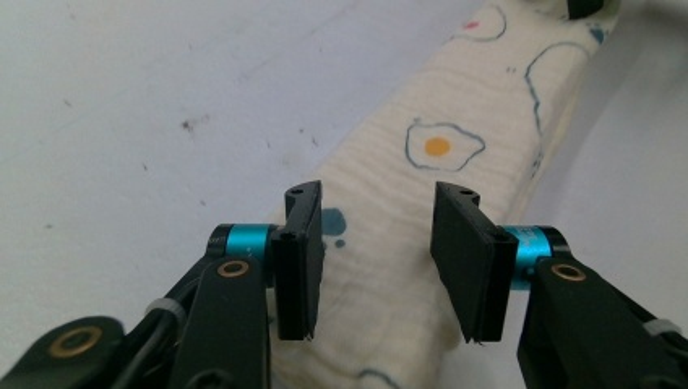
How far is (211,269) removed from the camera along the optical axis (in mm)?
70

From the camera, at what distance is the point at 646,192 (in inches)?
6.49

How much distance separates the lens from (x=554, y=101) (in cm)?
18.0

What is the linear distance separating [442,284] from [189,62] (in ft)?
0.557

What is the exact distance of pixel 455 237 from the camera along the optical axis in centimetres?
8.7

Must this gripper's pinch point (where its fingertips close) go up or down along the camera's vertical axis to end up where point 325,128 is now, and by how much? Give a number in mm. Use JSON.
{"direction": "up", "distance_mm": 39}

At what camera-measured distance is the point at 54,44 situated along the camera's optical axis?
0.185m

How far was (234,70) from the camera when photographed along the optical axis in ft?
0.611

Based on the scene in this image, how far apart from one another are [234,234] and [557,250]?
7.3cm

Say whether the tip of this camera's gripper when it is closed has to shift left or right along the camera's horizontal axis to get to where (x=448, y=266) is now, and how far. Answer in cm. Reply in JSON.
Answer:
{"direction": "right", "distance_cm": 1.7}

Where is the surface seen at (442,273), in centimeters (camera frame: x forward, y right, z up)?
(9.5, 2.6, -2.1)

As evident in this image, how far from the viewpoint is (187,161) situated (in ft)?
0.499

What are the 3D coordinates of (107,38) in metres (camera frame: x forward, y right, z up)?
(0.192, -0.130, 0.086)

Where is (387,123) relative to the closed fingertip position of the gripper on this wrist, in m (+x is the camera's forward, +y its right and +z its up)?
(0.052, 0.010, 0.041)

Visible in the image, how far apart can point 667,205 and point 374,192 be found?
142 mm

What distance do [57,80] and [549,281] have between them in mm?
220

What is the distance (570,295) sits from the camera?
6.3cm

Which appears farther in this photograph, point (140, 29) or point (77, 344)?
point (140, 29)

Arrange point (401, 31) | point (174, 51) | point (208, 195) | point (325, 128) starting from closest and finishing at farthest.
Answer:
1. point (208, 195)
2. point (325, 128)
3. point (174, 51)
4. point (401, 31)

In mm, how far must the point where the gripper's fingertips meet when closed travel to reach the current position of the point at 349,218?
11

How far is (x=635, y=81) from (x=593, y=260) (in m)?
0.138

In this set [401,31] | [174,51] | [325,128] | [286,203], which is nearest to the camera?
[286,203]

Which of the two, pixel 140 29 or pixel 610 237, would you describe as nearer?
pixel 610 237

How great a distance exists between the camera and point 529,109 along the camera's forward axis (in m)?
0.175

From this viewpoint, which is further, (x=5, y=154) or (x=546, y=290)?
(x=5, y=154)

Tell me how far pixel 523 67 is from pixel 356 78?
0.092 meters

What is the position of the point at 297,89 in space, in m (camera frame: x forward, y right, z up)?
(0.182, -0.024, 0.054)
